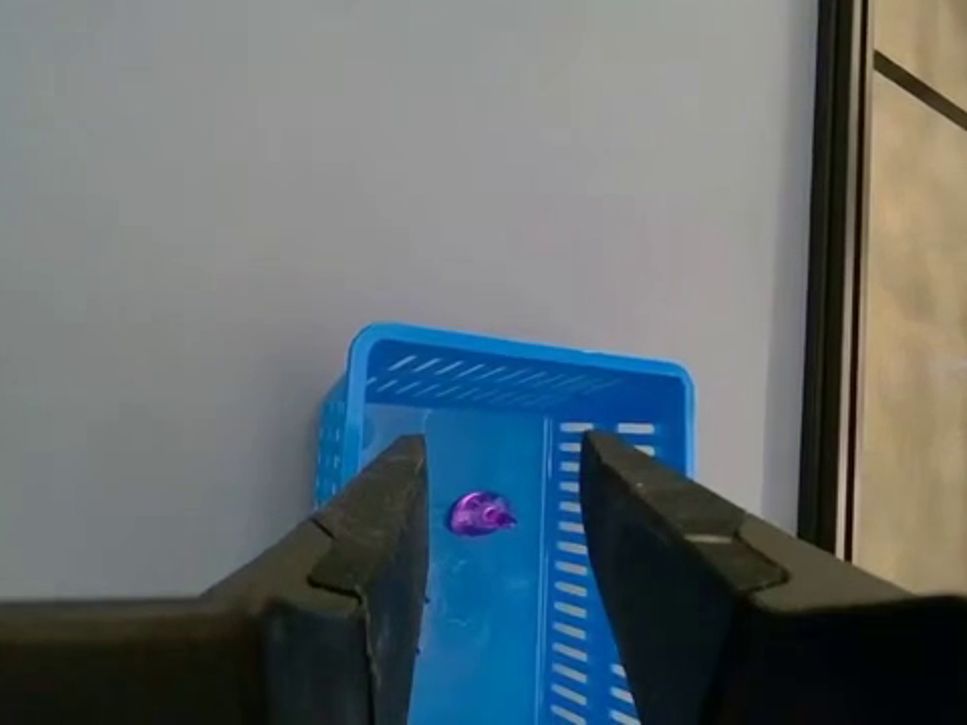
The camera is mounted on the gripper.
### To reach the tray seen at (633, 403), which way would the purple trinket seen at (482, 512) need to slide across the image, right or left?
right

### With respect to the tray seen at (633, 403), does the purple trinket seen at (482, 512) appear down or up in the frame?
down

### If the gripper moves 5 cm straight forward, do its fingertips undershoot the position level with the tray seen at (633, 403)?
Yes.

